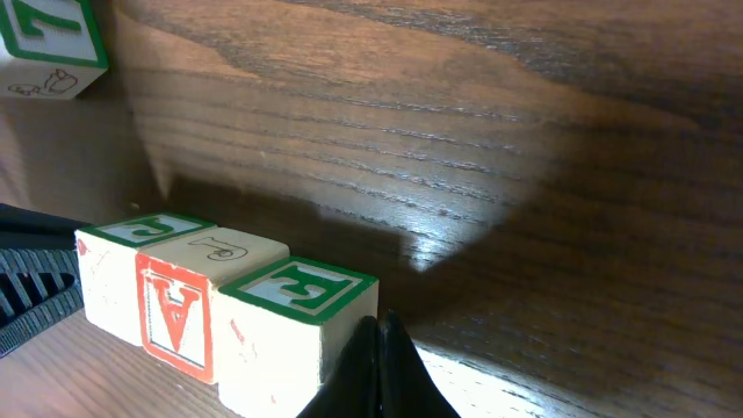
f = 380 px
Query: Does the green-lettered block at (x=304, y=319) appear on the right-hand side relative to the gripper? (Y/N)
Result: N
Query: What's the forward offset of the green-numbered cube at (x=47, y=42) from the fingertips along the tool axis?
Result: approx. 6.1 cm
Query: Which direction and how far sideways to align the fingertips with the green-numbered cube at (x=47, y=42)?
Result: left by 10.6 cm
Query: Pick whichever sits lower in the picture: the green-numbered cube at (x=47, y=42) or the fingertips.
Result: the fingertips
